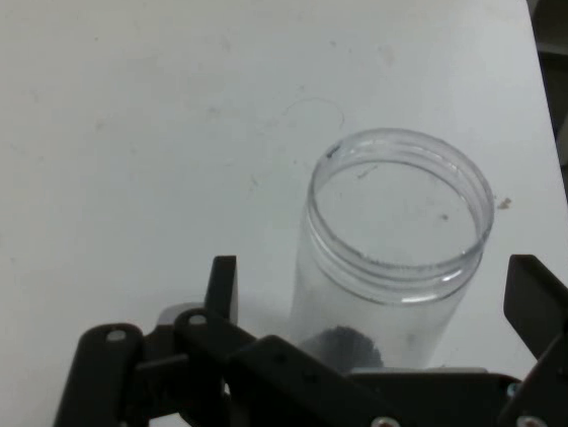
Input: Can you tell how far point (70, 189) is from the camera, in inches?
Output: Close to 16.8 inches.
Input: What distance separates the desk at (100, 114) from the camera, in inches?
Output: I'd estimate 18.6 inches.
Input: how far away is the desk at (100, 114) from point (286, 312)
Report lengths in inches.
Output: The distance is about 8.7 inches.
